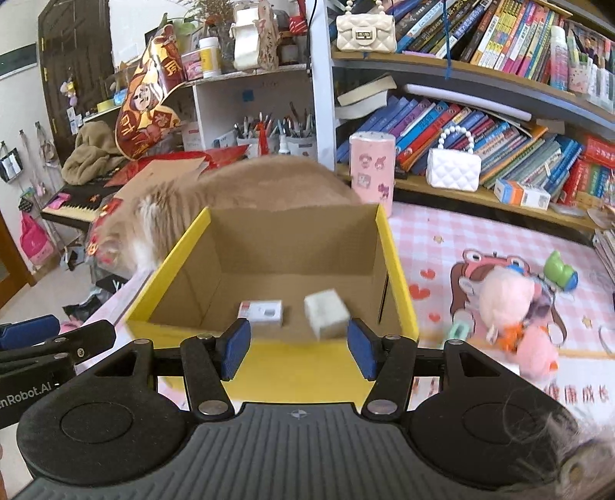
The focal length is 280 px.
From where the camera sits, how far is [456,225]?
0.525m

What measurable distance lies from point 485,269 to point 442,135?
1.017 feet

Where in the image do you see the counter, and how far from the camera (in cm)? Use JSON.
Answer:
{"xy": [481, 239], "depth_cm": 48.1}

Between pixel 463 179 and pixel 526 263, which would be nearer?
pixel 526 263

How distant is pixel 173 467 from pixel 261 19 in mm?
674

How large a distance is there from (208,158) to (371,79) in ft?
1.595

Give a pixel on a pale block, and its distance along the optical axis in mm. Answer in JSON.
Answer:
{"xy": [327, 314], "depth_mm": 328}

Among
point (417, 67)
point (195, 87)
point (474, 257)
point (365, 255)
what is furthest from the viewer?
point (195, 87)

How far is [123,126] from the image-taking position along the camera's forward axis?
73.8cm

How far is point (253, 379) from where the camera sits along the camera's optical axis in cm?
23.5

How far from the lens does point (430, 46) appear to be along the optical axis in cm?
45.1

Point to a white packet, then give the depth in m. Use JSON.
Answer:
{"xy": [261, 312], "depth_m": 0.356}

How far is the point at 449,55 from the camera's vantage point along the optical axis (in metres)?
0.408

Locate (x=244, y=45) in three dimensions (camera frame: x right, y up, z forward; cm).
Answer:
(-10.9, 44.1, 47.9)

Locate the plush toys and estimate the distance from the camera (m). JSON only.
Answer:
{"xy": [515, 312], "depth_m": 0.267}

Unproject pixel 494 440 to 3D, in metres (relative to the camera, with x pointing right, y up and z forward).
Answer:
(0.040, -0.037, 0.038)

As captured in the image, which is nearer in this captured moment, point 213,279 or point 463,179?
point 213,279

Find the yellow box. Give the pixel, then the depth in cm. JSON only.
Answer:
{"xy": [269, 269], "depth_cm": 43.3}

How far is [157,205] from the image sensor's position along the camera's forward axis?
18.28 inches

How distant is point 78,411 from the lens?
44 mm

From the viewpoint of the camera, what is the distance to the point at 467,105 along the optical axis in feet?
1.633

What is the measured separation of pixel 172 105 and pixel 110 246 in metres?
0.593
